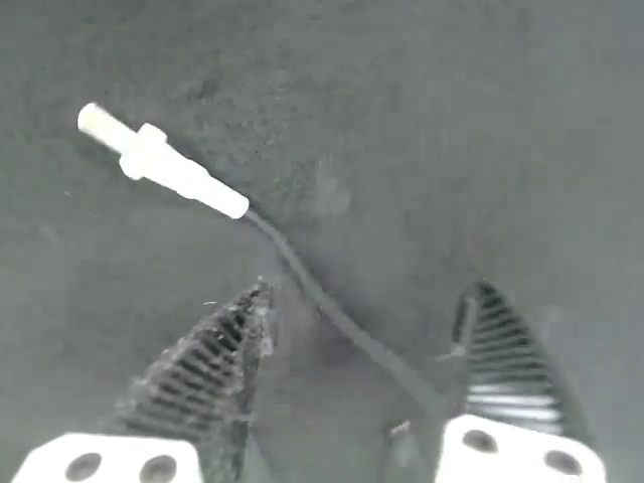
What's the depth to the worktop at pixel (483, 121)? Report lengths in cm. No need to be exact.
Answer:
16 centimeters
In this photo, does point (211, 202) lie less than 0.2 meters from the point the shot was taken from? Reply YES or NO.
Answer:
YES
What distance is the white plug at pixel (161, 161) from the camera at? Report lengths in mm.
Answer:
139 millimeters
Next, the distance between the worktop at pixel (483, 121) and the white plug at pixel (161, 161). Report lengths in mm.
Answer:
106 millimeters
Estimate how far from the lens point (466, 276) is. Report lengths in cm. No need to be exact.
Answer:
18 centimeters
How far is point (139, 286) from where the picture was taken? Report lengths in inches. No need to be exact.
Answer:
6 inches
